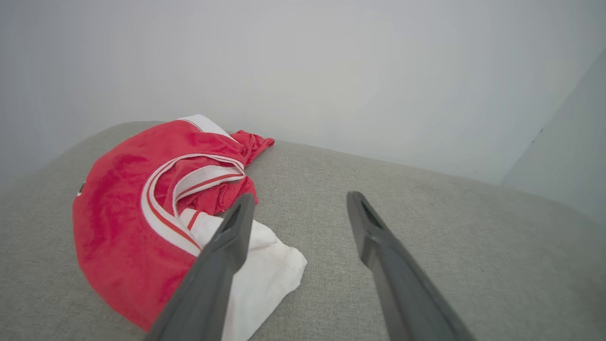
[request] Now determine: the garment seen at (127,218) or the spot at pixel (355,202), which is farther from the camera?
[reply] garment seen at (127,218)
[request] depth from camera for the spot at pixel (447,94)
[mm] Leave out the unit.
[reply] 562
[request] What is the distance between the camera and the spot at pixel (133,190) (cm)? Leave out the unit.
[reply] 21
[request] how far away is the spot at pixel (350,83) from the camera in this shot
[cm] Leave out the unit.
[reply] 54
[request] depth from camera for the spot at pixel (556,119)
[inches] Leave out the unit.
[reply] 24
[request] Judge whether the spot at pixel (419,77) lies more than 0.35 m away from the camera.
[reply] Yes
